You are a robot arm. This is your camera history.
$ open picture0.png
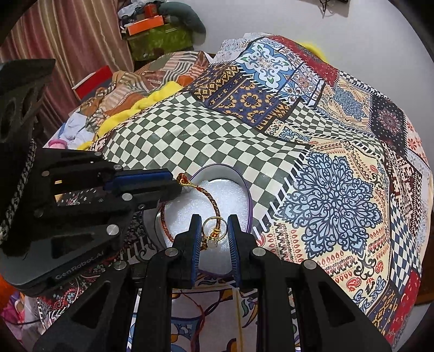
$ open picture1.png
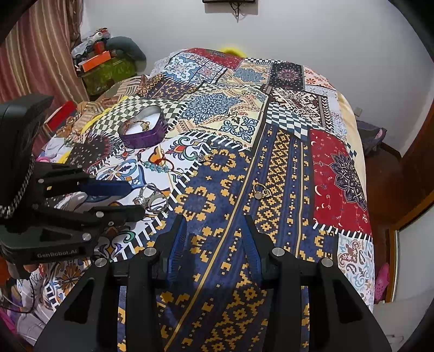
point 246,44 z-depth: 0.99 meters
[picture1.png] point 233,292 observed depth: 0.10 meters
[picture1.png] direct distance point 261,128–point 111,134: 0.32 meters
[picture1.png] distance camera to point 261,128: 0.25 meters
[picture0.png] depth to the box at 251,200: 0.14 meters
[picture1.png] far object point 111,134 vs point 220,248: point 111,134
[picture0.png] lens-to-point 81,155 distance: 0.11 meters
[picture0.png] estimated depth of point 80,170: 0.10 meters
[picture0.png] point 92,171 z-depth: 0.10 meters
